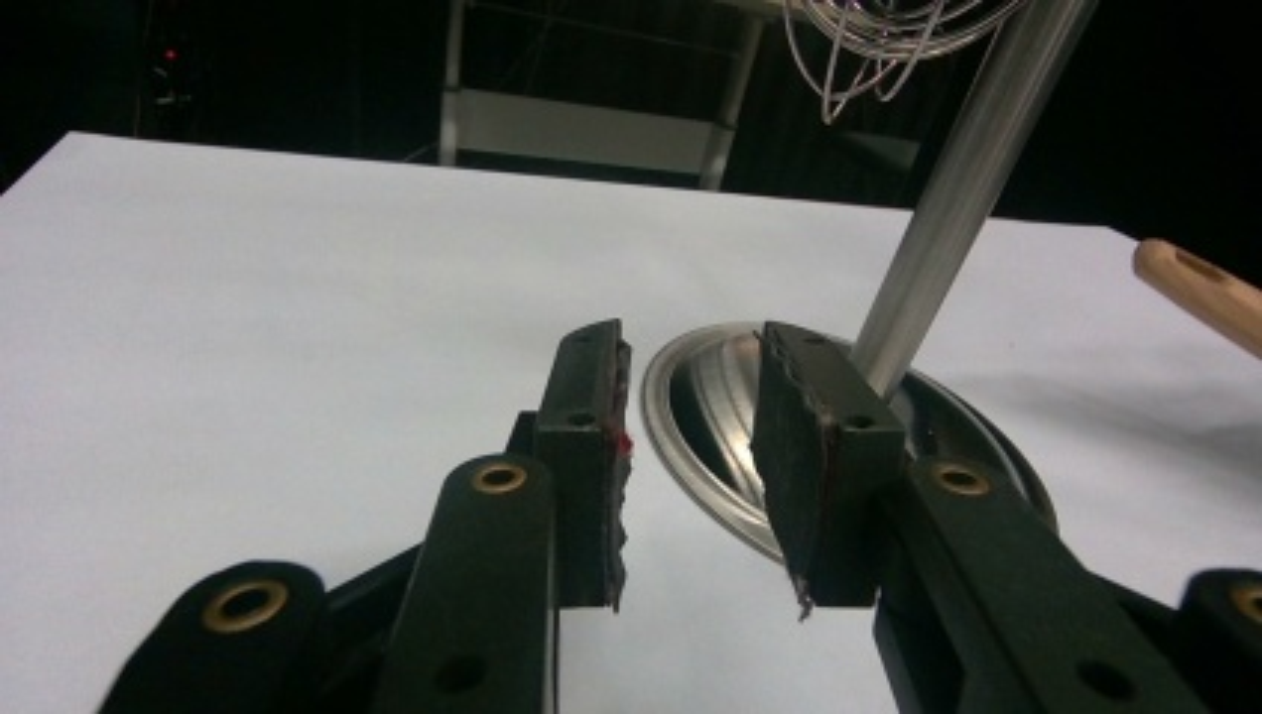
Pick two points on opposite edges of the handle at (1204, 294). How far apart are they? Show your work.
Physical size ≈ 1.7 cm
Opposite edges: (1192, 313), (1221, 269)
Apparent size = √((1221 − 1192)² + (313 − 269)²) = 53 px
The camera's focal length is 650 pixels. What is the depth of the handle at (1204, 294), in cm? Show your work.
Depth = focal length × physical size ÷ apparent size = 650 × 1.7 ÷ 53 = 20.8 cm
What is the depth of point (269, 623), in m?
0.052
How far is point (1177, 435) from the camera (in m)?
0.294
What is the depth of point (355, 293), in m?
0.251
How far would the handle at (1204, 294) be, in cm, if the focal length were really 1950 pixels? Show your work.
Depth = focal length × physical size ÷ apparent size = 1950 × 1.7 ÷ 53 = 62.5 cm
